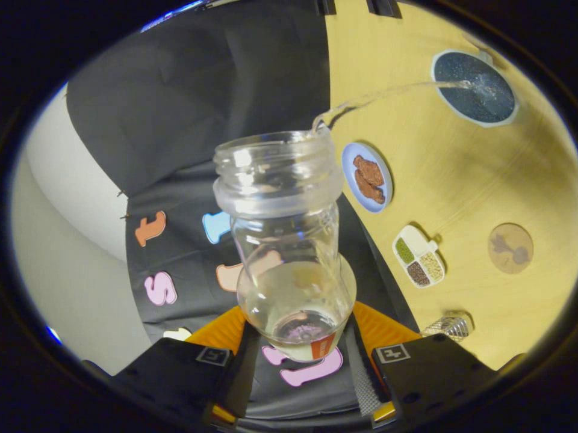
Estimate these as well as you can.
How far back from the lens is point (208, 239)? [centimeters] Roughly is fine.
77 cm.
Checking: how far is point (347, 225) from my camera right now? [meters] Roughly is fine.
0.72 m.
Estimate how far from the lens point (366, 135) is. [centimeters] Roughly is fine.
39 cm.
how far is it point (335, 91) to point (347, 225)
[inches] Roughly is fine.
21 in.
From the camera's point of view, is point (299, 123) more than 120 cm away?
Nope.
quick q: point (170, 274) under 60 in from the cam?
Yep.
